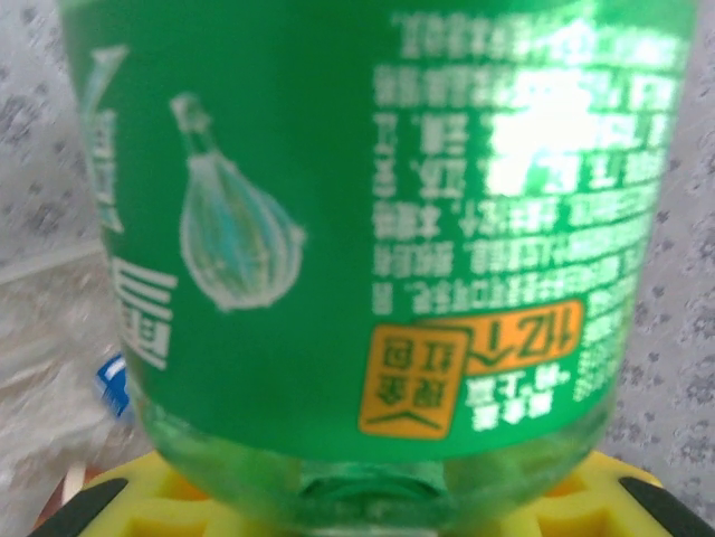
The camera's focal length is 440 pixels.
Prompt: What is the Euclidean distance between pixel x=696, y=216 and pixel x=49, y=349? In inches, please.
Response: It's about 26.1 in.

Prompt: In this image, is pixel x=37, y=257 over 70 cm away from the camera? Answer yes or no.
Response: No

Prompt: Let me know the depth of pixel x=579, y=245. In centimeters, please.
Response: 5.8 cm from the camera.

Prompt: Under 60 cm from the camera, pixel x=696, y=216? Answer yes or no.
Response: Yes

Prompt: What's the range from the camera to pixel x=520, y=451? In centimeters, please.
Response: 6.0 cm.

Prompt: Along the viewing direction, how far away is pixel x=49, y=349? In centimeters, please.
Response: It's about 44.0 cm away.

